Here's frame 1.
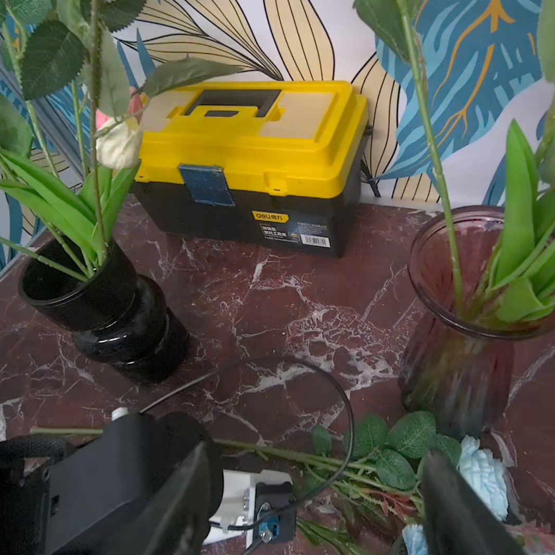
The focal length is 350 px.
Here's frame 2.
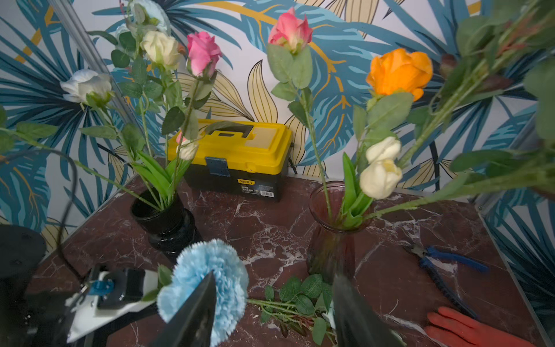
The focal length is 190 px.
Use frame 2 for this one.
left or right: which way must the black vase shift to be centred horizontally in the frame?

right

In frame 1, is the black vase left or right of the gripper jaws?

left

